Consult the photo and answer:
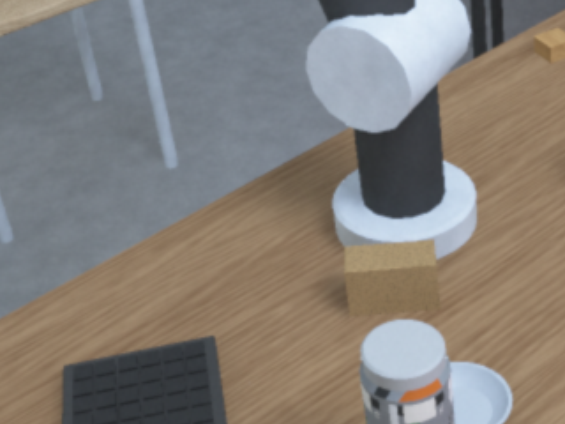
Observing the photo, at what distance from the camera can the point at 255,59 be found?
9.650 ft

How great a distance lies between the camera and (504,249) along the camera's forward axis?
1110mm

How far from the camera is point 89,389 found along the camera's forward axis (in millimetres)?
1014

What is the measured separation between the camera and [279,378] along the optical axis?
3.337ft

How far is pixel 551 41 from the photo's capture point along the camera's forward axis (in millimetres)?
1359

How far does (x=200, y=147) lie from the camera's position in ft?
8.713

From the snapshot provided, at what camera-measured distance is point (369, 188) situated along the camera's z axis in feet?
3.634

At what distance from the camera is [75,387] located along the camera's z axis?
101.8 cm
